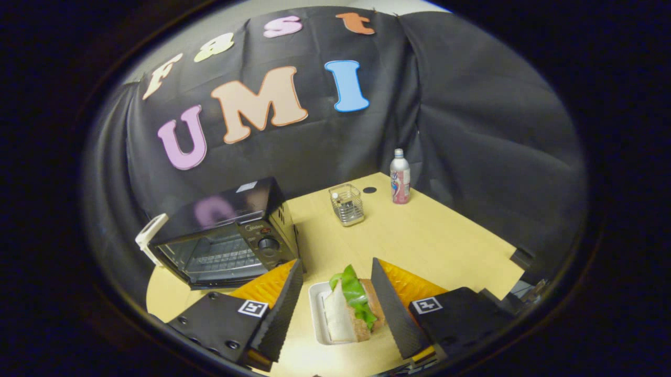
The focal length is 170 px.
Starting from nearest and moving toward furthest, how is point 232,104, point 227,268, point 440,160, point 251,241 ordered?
1. point 251,241
2. point 227,268
3. point 232,104
4. point 440,160

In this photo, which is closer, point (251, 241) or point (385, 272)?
point (385, 272)

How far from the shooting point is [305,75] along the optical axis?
21.35 inches

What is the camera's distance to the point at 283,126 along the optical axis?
0.632m

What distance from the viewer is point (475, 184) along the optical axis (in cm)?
62.8

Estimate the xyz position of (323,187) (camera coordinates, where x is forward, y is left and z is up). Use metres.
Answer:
(0.801, 0.074, 0.044)

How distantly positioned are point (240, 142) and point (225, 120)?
0.136 metres

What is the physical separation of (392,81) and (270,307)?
37.38 inches

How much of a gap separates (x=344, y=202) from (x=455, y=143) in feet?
2.156

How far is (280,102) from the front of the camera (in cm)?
57.7

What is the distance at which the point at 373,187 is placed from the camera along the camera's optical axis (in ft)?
2.307

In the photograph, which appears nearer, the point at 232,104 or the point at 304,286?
the point at 304,286

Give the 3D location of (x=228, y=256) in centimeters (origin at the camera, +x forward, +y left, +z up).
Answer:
(34.3, 28.0, -17.7)

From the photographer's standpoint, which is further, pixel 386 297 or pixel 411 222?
pixel 411 222

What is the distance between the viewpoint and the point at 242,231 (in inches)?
8.85

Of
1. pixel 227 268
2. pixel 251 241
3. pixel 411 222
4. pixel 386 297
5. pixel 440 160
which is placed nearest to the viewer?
pixel 386 297

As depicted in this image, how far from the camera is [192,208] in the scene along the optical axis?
31.5 cm

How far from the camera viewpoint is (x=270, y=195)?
1.060 ft

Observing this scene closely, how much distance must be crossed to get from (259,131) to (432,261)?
76.9 cm

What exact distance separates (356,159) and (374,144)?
0.118 metres

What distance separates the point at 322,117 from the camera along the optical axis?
0.663 meters

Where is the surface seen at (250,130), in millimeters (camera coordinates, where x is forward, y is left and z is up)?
(592, 364, 309)

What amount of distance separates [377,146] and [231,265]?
0.780 metres
